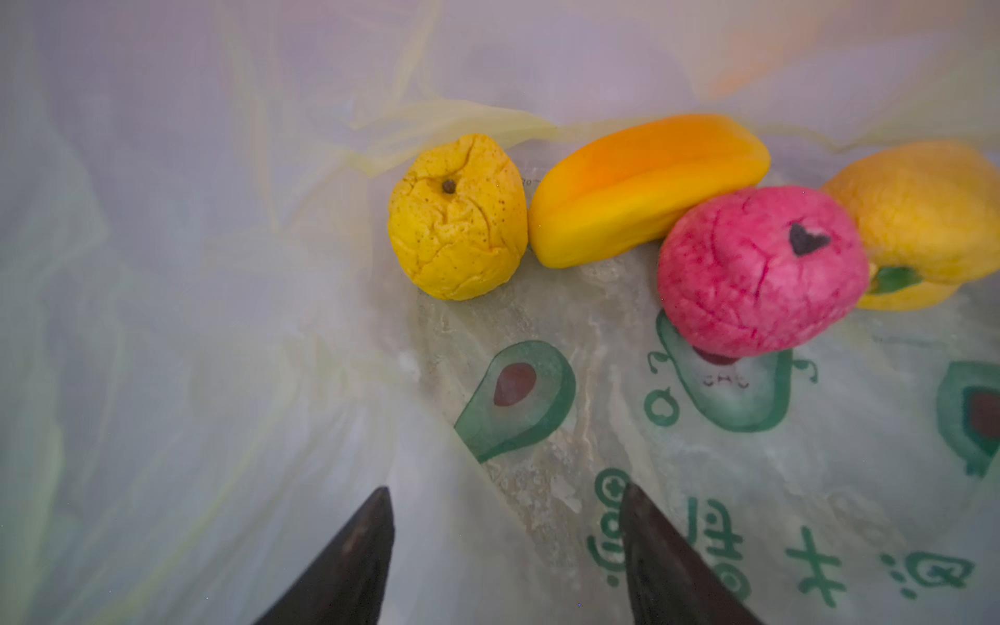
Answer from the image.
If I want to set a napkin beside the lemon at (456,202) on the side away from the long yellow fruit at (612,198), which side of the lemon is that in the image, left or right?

left

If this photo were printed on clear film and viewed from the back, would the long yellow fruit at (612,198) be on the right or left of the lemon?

left

